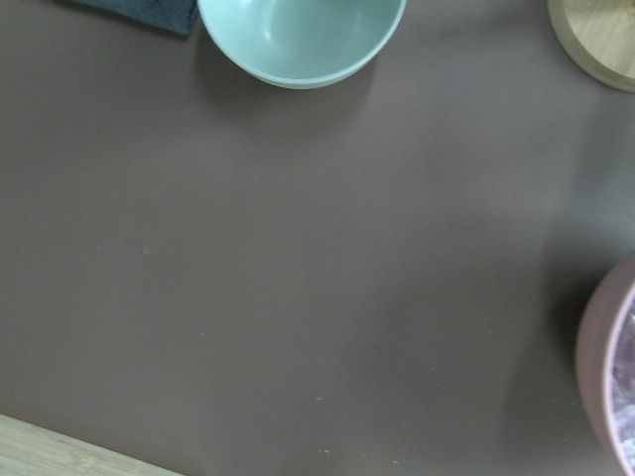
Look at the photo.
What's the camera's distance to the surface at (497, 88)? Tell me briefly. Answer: About 14.1 inches from the camera.
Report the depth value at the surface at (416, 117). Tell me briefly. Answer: Roughly 14.2 inches from the viewpoint.
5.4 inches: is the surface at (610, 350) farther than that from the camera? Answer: yes
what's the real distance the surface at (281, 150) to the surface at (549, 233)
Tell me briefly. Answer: About 8.7 inches apart.
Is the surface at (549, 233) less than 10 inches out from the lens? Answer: no
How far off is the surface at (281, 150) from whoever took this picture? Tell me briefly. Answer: Close to 14.4 inches.
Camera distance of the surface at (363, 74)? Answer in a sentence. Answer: The surface at (363, 74) sits about 14.3 inches away.
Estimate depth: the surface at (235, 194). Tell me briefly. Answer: Roughly 14.4 inches.
